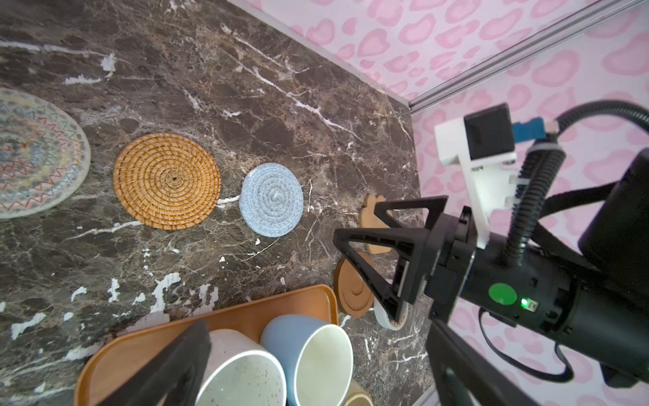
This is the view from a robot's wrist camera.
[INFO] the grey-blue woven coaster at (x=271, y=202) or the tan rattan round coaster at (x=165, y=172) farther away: grey-blue woven coaster
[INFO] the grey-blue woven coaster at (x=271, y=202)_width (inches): 4.0
